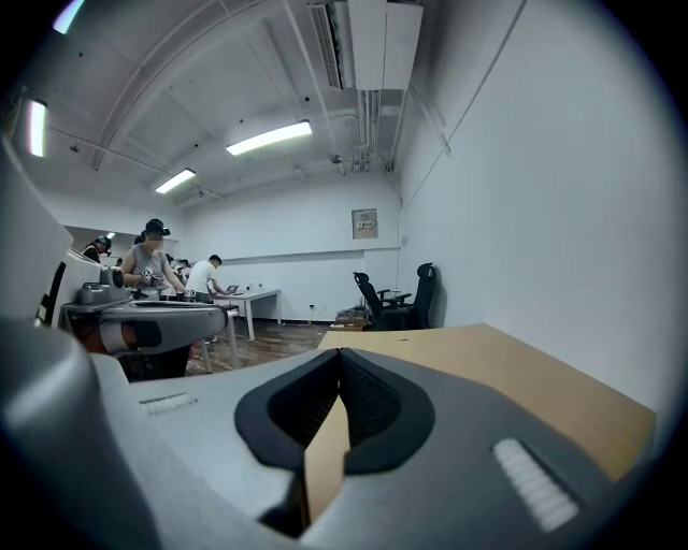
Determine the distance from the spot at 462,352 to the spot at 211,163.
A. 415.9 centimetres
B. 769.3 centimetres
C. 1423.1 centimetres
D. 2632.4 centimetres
A

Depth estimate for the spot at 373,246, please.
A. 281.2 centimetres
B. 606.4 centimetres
A

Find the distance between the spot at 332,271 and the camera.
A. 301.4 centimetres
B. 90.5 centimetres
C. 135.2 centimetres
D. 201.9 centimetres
A

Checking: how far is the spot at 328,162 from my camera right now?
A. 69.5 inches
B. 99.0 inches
B

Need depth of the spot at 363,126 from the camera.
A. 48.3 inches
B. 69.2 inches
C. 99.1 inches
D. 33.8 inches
B

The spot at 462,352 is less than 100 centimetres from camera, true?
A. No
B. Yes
B

